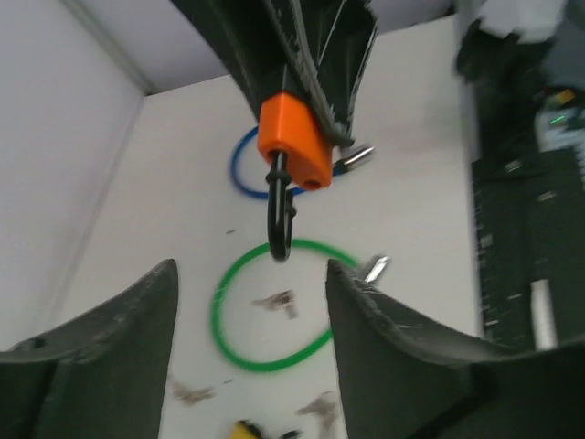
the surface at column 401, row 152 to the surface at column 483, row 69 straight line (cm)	16
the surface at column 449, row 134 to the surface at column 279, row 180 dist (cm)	49
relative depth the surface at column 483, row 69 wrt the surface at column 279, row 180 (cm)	30
